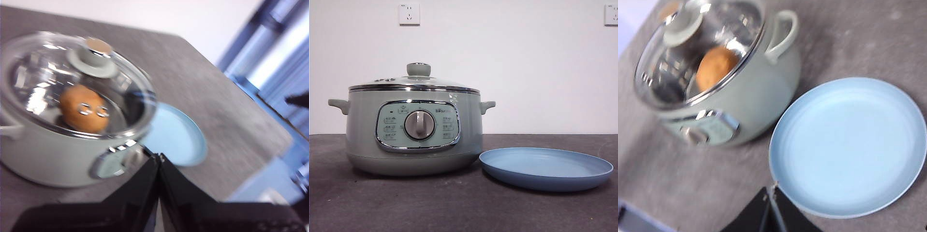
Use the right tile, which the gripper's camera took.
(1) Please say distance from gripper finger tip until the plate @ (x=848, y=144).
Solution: 26.3 cm.
